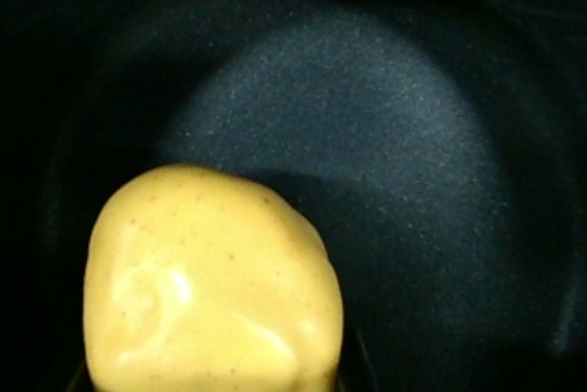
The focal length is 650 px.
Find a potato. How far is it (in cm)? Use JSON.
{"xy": [211, 334], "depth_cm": 11.5}
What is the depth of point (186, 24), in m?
0.18
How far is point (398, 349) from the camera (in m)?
0.17
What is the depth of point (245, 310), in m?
0.12
